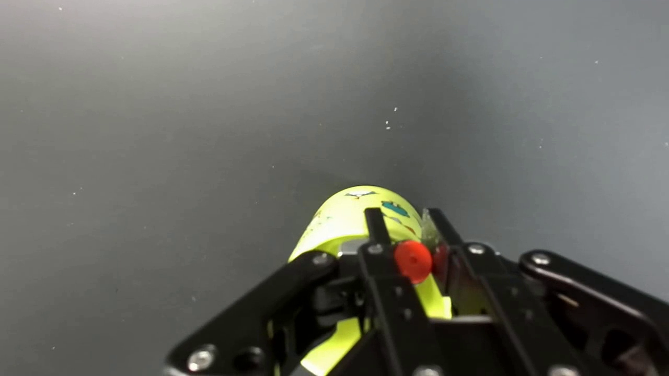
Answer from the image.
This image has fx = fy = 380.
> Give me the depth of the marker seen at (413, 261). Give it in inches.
~5.9 inches
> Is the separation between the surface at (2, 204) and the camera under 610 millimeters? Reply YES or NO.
YES
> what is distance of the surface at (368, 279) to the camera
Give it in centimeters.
~10.5 centimeters
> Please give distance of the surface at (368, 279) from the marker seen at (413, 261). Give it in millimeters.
~49 millimeters
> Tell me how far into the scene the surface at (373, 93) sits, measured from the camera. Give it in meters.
~0.255 meters
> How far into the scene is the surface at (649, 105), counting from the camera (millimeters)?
~239 millimeters
